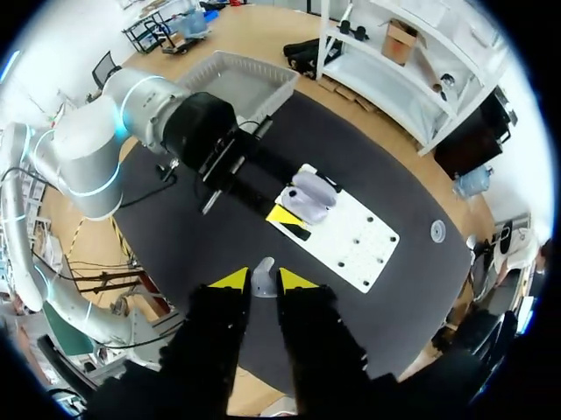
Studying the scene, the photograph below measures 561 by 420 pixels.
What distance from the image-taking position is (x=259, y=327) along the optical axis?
1.159 ft

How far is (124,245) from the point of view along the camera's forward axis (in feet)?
4.045

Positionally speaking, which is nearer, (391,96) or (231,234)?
(231,234)

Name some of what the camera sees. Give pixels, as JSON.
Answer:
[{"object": "white earbud", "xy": [264, 282]}]

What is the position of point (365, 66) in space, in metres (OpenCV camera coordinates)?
(0.919, -1.334, 1.233)

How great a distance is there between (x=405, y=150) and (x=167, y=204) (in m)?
1.640

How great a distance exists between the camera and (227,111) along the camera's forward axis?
147mm

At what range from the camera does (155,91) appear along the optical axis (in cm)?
16.5

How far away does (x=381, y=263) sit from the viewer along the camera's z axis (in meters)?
0.355

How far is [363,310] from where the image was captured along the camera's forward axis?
1.120 feet

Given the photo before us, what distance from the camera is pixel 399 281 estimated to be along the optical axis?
1.136 ft

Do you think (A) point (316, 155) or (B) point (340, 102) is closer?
(A) point (316, 155)

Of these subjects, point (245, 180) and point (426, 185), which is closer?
point (245, 180)

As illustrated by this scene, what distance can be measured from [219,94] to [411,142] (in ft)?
5.131

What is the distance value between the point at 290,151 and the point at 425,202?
406 millimetres

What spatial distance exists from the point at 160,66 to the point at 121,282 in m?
2.530

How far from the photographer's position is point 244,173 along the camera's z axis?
0.433 meters

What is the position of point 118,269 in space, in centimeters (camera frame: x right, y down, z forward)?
(-138.8, 60.7, 120.4)
